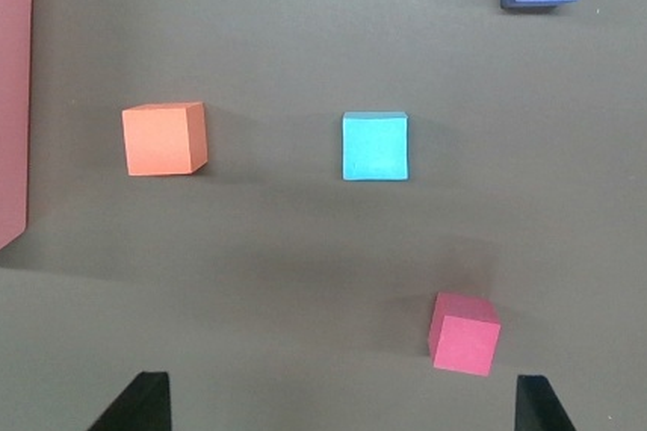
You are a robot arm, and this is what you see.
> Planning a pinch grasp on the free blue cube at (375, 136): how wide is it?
6.0 centimeters, roughly.
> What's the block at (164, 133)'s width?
Maybe 7.6 centimeters.
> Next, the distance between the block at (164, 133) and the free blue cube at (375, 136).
Estimated: 19.7 centimeters.
